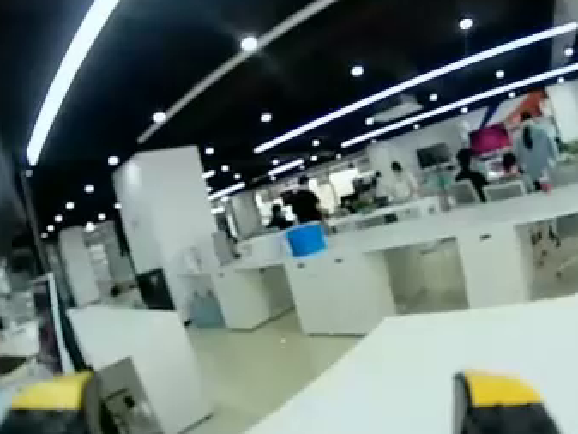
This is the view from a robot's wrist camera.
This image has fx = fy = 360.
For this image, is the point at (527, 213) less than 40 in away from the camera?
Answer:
Nope
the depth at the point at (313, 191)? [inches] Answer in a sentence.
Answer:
The point at (313, 191) has a depth from the camera of 197.9 in.
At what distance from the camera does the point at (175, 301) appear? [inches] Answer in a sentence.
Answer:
In camera coordinates, the point at (175, 301) has a depth of 172.3 in.
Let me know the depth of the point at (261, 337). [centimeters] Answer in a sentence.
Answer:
Seen from the camera, the point at (261, 337) lies at a depth of 346.6 cm.
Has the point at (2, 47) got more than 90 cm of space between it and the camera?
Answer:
Yep
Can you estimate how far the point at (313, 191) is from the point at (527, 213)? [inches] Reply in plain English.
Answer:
Straight-line distance, the point at (527, 213) to the point at (313, 191): 131.5 in.
